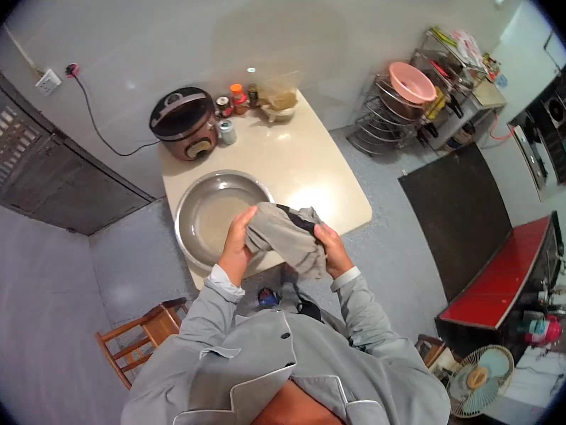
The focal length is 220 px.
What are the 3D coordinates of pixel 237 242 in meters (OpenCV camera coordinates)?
(-0.094, 0.062, 0.443)

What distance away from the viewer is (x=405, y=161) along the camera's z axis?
5.310 ft

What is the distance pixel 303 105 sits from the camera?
95.3 cm

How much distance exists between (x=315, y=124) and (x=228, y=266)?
0.782 meters

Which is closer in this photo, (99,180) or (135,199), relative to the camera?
(99,180)

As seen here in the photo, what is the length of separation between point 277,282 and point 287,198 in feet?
2.197

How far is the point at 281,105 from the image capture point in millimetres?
886

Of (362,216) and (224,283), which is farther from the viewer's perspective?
(362,216)

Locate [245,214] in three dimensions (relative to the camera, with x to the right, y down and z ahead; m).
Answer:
(-0.080, 0.005, 0.464)

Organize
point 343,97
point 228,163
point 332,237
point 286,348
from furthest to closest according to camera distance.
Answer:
point 343,97
point 228,163
point 332,237
point 286,348

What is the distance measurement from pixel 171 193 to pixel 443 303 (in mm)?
2113

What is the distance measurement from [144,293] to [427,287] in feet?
7.288

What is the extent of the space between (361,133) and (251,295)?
1.521 m

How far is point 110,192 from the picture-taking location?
44.04 inches

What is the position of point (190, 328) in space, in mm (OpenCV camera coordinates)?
(-180, 228, 354)

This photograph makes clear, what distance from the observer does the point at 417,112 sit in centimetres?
118.8

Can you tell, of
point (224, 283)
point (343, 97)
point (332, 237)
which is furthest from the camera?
point (343, 97)

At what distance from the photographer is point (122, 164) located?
1.066 metres

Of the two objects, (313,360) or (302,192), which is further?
(302,192)

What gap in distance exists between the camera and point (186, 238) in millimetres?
758

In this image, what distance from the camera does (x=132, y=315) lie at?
125.9cm

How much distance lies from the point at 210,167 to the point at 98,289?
1475 mm

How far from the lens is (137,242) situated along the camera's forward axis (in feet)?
4.544
